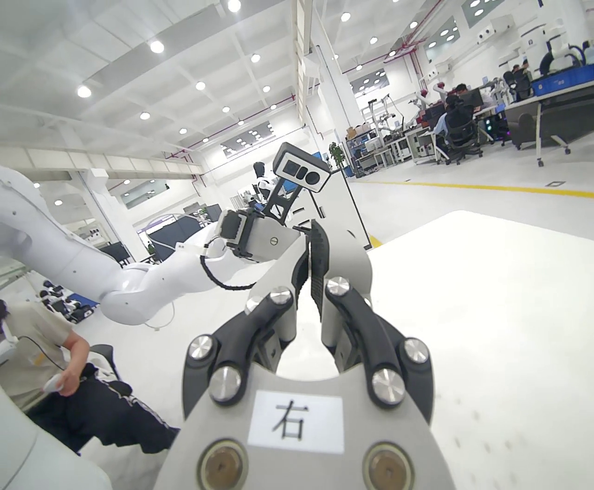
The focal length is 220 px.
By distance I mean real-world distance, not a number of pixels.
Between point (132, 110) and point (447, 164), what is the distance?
6.279 meters

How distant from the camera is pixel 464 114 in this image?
3.650m

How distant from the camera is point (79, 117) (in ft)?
11.582

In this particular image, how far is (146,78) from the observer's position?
3.630 metres

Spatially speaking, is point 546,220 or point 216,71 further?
point 216,71

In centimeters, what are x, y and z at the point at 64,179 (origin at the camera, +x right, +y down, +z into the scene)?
(-463.1, -103.6, 389.2)

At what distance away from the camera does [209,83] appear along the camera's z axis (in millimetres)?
4583

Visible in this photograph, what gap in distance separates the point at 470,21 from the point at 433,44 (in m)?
1.018

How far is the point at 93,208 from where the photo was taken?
4270 millimetres

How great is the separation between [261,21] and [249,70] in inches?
45.16

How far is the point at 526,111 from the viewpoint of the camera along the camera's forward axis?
2660mm

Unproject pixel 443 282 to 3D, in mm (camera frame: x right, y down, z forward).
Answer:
(259, 91, 395)

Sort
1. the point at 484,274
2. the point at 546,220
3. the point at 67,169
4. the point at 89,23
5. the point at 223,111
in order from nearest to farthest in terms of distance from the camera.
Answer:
1. the point at 484,274
2. the point at 546,220
3. the point at 89,23
4. the point at 67,169
5. the point at 223,111

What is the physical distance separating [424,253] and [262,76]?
6.300 m

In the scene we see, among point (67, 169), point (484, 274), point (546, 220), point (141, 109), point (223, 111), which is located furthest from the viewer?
point (223, 111)

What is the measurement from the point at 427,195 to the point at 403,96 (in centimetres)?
450.4

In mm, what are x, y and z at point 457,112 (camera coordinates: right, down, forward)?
(2661, -2055, 3647)

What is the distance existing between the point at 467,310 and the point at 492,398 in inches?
5.37

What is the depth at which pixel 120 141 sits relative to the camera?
462.6 centimetres

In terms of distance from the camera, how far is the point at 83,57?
102.13 inches

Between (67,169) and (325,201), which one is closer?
(325,201)

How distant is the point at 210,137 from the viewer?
20.258 ft

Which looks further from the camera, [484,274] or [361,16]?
[361,16]
